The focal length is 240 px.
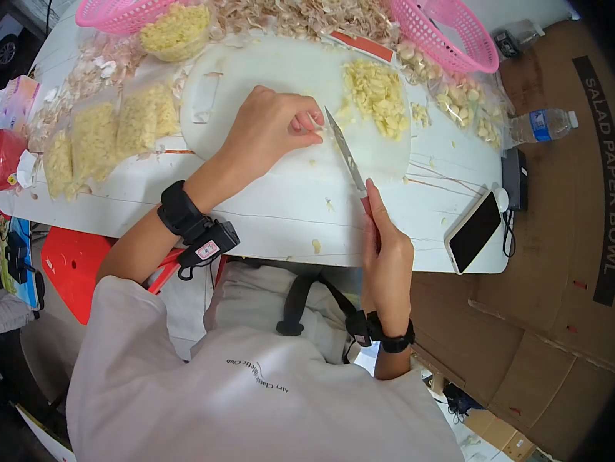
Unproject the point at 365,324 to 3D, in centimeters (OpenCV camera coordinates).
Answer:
(8.3, 13.0, 30.5)

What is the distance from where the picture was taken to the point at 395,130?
0.965 ft

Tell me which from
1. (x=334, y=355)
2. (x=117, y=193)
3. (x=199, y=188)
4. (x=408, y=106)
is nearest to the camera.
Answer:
(x=199, y=188)

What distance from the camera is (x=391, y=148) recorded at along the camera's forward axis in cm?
30.2

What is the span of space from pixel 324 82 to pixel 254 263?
314mm

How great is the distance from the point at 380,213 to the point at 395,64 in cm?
25.6

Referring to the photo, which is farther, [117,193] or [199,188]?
[117,193]

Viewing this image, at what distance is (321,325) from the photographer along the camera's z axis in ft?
1.183

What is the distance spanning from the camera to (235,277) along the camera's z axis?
40.5 cm

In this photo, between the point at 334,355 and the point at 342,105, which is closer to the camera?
the point at 342,105

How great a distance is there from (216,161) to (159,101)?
119mm

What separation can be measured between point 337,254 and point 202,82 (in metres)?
0.291

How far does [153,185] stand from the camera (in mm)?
246

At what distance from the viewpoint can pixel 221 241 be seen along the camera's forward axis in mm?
233

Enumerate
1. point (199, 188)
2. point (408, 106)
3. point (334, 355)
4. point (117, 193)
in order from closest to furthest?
point (199, 188)
point (117, 193)
point (408, 106)
point (334, 355)

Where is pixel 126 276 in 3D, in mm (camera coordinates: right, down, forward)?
(-216, 55, 219)

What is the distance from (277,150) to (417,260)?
0.257 meters

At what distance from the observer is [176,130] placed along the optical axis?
237 mm

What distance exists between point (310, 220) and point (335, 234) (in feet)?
0.124

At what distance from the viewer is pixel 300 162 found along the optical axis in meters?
0.280

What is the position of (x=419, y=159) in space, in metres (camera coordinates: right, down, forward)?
(0.172, -0.108, 0.319)

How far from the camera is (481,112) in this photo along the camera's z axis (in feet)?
1.050
